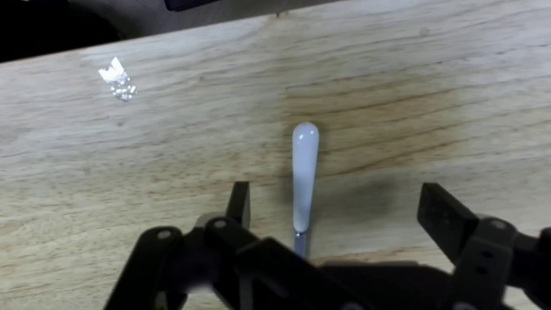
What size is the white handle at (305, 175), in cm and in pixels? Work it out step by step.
Physical span ≈ 6.2 cm
Edges: (305, 122), (305, 230)
Span in pixels = 230 - 122 = 108 px
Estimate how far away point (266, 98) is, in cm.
16.4
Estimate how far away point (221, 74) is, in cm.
16.2
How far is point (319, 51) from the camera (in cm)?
15.7
